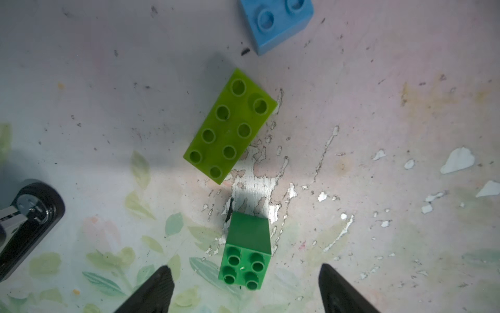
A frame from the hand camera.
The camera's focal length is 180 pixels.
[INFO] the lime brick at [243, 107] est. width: 3.1cm
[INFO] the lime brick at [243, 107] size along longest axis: 6.3cm
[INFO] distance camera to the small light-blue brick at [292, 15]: 9.1cm
